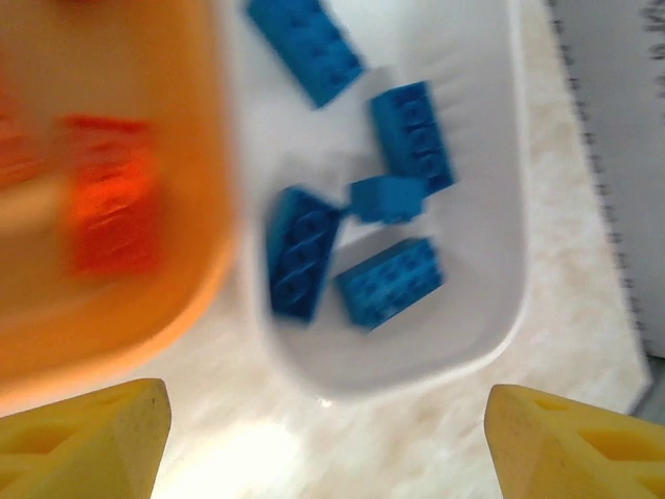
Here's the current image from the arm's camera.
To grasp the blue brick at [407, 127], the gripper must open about 3.7 cm.
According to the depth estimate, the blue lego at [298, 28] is 20.2 cm from the camera.
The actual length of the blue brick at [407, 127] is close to 5.3 cm.
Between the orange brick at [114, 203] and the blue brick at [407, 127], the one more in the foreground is the orange brick.
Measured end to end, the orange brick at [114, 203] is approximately 6.4 cm.
